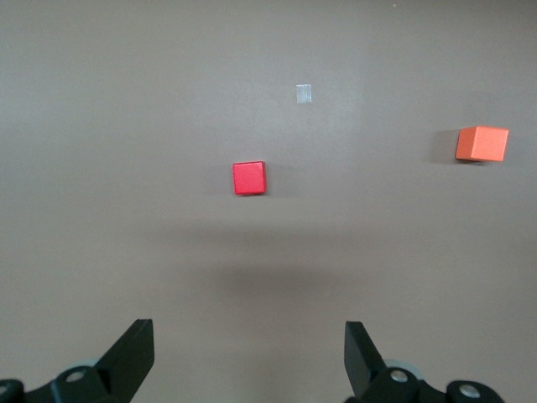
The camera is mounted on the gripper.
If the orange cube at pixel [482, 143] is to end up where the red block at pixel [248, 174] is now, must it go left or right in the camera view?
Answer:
left
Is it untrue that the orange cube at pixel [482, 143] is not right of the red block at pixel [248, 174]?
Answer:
yes
